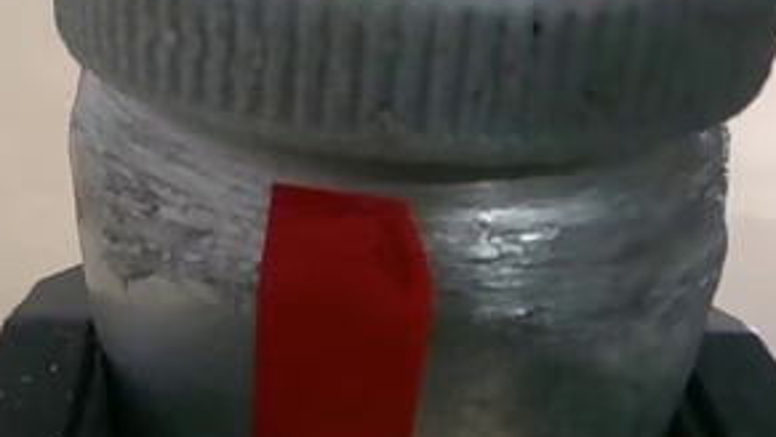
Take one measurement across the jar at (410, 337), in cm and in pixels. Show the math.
Actual span ≈ 3.8 cm
Edge pixels: (100, 337), (700, 337)
Span in the image = 700 − 100 = 600 px
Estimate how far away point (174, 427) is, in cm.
6.7
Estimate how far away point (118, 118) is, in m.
0.06
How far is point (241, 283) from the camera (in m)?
0.06
